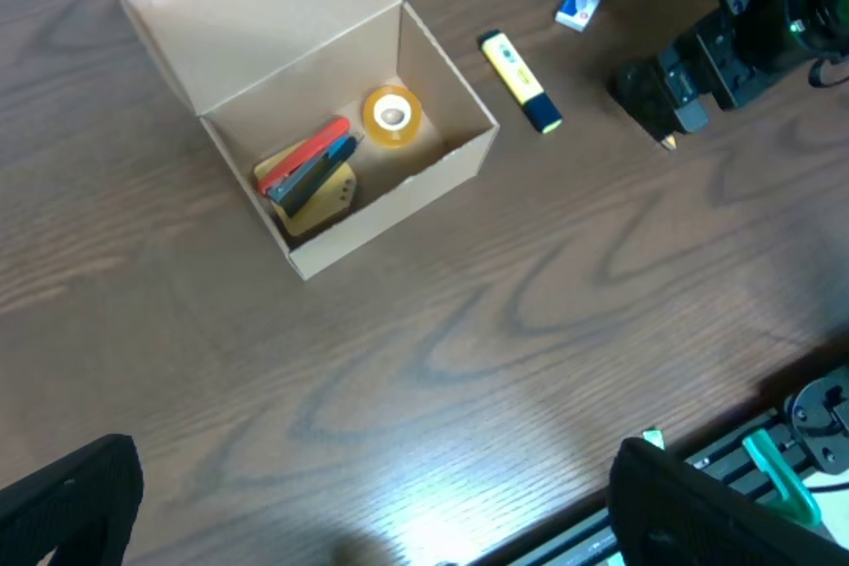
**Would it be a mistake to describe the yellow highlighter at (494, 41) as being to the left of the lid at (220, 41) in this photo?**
yes

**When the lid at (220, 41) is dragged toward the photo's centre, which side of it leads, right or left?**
right

